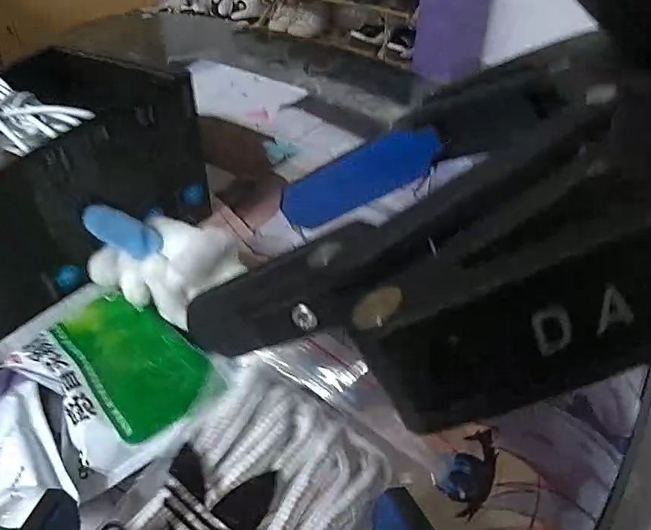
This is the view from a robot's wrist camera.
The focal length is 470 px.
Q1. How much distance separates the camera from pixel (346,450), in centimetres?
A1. 11.9

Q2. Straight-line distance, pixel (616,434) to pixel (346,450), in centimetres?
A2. 11.8

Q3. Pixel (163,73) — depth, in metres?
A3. 0.168

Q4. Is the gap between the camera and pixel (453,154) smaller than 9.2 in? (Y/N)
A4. Y

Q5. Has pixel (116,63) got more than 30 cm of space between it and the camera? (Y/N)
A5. N

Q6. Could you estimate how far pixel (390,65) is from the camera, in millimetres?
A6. 378

